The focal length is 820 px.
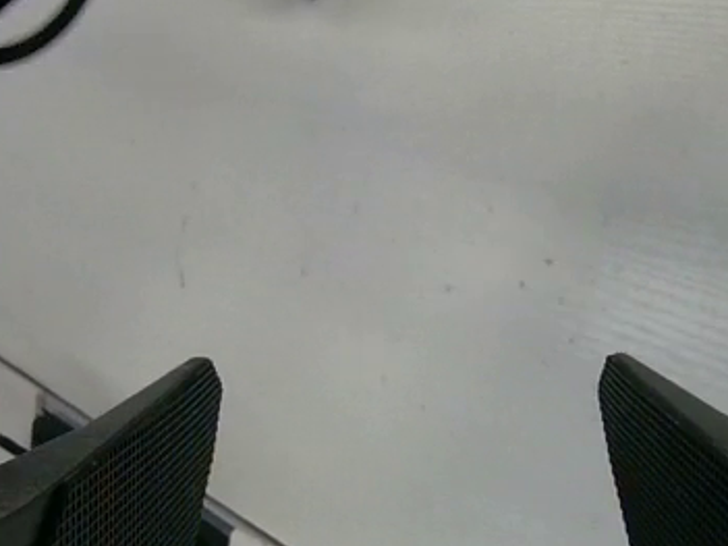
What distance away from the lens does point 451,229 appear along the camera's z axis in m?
0.348

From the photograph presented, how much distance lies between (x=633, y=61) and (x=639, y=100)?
0.57 inches

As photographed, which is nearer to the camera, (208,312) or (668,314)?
(668,314)

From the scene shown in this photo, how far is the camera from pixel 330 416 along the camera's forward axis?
40.3 cm

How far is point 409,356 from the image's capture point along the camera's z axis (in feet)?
1.207

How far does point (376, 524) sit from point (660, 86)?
9.31 inches

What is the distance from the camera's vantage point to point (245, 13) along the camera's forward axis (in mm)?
417

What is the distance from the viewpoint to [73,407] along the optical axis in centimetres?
56.0

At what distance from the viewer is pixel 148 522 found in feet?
0.367

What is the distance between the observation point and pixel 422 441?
1.205 ft

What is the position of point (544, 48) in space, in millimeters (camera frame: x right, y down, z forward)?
(70, -87, 311)

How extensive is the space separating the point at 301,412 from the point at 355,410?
37 millimetres

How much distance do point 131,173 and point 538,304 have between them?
0.277 m

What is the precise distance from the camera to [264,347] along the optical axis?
0.430 metres

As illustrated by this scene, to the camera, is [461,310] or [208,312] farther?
[208,312]

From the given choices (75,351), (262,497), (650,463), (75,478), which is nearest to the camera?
(75,478)

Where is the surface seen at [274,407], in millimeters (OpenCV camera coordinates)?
(-46, 70, 429)

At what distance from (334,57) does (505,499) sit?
213 millimetres

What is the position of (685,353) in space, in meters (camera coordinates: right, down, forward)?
(0.115, 0.029, 0.286)

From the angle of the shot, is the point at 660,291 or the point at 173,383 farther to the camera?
the point at 660,291

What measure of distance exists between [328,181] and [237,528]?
19.9cm

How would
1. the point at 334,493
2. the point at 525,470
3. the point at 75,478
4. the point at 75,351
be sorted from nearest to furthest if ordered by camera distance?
the point at 75,478
the point at 525,470
the point at 334,493
the point at 75,351

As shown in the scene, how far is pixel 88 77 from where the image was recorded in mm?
513
